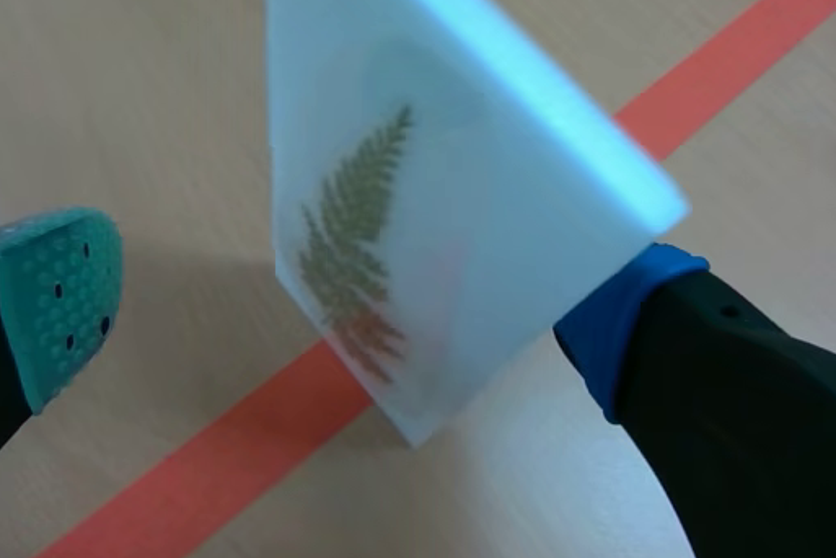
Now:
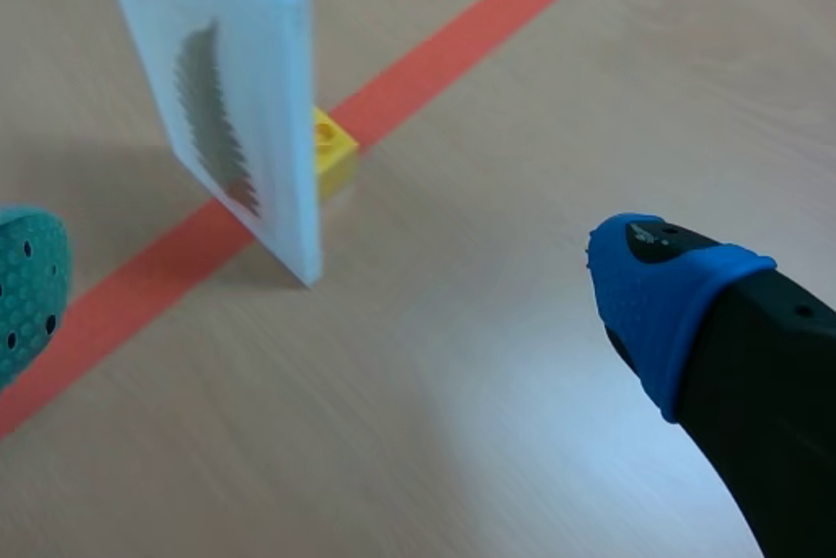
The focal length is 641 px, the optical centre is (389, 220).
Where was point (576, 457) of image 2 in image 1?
out of view
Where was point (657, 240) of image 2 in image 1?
on the gripper
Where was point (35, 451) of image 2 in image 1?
out of view
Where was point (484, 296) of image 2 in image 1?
hidden
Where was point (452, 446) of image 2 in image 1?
out of view
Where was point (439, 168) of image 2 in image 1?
hidden
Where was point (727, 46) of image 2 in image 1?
out of view
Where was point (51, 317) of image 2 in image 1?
on the gripper
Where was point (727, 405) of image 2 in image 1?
on the gripper
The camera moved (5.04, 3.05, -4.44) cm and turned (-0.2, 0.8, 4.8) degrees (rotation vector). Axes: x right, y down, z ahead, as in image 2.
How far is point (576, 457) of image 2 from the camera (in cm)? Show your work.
Match in image 1: out of view, so can't triangulate
Depth by eye ≈ 18.0 cm
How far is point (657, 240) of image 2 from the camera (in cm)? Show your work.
Match in image 1: it moves with the camera, so can't triangulate
Depth by eye ≈ 9.5 cm
